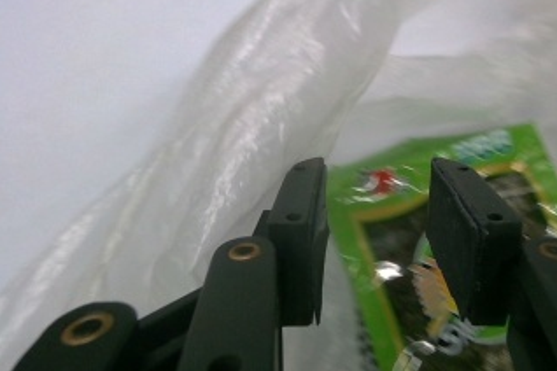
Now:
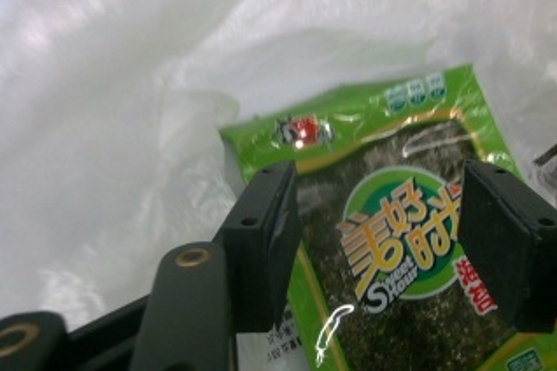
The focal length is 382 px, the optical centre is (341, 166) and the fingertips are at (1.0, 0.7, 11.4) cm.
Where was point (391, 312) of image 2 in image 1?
[465, 354]
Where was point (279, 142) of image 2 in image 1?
[359, 190]
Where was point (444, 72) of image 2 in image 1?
[508, 129]
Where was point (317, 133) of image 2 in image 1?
[392, 183]
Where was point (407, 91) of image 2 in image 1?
[474, 146]
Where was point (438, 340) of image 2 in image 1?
out of view
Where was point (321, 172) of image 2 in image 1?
[397, 219]
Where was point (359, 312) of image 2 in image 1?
[433, 352]
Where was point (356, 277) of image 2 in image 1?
[429, 318]
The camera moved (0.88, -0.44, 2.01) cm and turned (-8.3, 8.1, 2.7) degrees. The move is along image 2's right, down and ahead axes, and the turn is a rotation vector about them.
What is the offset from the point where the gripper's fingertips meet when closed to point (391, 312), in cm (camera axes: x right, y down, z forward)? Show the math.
Same point in image 1: (465, 354)
Lens distortion: small
Corrected for the turn = (465, 354) rotated by (8.3, -8.1, -2.7) degrees = (409, 280)
Parallax in y = 280 - 312 = -32 px
Pixels from centre = 280 - 166 = 114 px
Depth = (focal length * move down - pixels from centre * move ahead) / parallax = (382 * (-0.44) - 114 * 2.01) / (-32) = (-168.08 - 229.14) / (-32) = -397.22 / (-32) = 12.4 cm
Right of the camera = (x - centre x) * depth / focal length = (391 - 341) * 12.4 / 382 = 1.6 cm
Down from the camera = (y - centre y) * depth / focal length = (312 - 166) * 12.4 / 382 = 4.7 cm
Offset = (right, down, depth) - fingertips = (1.6, 4.7, 12.4) - (1.0, 0.7, 11.4) = (0.6, 4.0, 1.0) cm
Would closing now pinch that exact spot? no
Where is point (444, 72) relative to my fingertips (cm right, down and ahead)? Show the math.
Same point in image 1: (508, 129)
Lens distortion: small
Corrected for the turn = (508, 129) rotated by (8.3, -8.1, -2.7) degrees = (447, 69)
Parallax in x = 447 - 444 = 3 px, too small to triangulate
Depth by eye: about 16.1 cm
Right of the camera = (x - centre x) * depth / focal length = (444 - 341) * 16.1 / 382 = 4.3 cm
Down from the camera = (y - centre y) * depth / focal length = (72 - 166) * 16.1 / 382 = -4.0 cm
Offset = (right, down, depth) - fingertips = (4.3, -4.0, 16.1) - (1.0, 0.7, 11.4) = (3.3, -4.7, 4.7) cm
Would closing now pinch that exact spot? no
